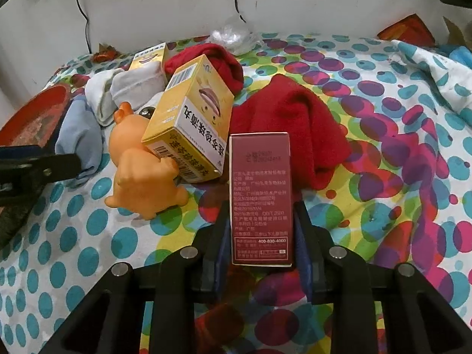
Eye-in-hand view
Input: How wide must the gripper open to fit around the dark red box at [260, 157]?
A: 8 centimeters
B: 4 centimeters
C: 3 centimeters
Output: C
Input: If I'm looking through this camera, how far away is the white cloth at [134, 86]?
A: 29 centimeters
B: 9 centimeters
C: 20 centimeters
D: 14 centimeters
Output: C
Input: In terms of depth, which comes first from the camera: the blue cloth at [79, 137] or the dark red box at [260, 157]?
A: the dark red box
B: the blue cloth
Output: A
